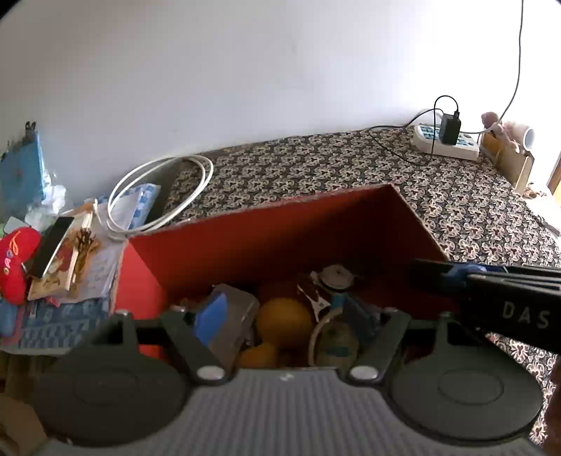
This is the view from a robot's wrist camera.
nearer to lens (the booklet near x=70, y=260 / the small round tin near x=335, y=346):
The small round tin.
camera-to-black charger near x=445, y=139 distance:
47.7 centimetres.
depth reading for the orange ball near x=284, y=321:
24.2 centimetres.
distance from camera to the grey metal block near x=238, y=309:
25.4 centimetres.
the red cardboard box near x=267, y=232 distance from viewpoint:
26.8 centimetres.
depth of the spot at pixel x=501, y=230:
35.0 centimetres.
